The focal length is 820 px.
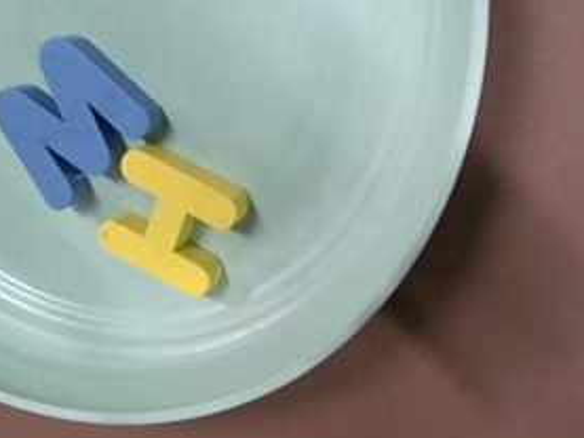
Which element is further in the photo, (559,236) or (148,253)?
(148,253)

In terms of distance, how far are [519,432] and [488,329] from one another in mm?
30

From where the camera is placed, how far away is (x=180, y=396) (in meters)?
0.205

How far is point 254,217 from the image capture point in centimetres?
21.0

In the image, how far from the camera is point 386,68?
189 millimetres

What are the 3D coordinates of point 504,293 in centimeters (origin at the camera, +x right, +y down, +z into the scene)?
(5.3, 1.9, 19.8)

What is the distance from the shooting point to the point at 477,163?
193 millimetres

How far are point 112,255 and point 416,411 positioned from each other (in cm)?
9.1

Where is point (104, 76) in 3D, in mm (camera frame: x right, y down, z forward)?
(-44, -33, 207)

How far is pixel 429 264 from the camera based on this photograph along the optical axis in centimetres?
20.3

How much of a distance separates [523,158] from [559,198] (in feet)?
0.042

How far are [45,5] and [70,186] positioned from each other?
0.145 ft

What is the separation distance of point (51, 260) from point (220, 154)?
0.059 m

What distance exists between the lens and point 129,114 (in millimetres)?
206

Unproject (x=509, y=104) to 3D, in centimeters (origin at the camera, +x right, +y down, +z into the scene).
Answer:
(5.0, -2.6, 18.8)

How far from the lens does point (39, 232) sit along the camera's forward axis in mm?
231

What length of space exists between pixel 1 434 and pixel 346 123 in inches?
6.01

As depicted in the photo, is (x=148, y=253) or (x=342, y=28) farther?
(x=148, y=253)

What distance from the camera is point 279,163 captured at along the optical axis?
205 mm

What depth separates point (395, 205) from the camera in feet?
0.610
